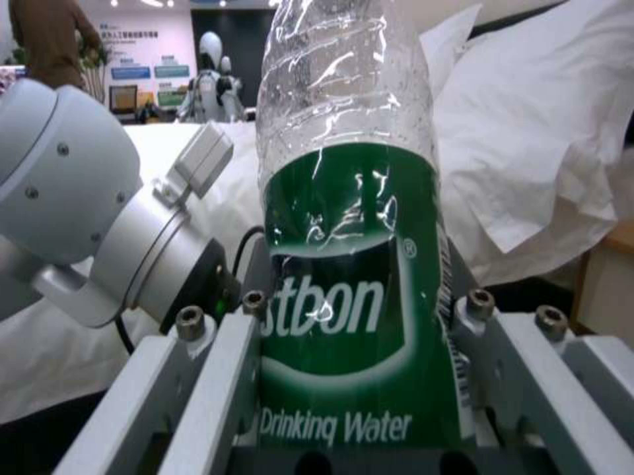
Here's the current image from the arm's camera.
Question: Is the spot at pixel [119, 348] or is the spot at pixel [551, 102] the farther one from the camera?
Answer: the spot at pixel [551, 102]

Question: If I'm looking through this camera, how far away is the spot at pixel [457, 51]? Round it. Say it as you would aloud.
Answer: one hundred twenty-seven centimetres

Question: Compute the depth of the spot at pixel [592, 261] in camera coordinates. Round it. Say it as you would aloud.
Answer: sixty-five centimetres

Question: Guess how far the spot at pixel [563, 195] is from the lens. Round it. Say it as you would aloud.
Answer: fifty-six centimetres

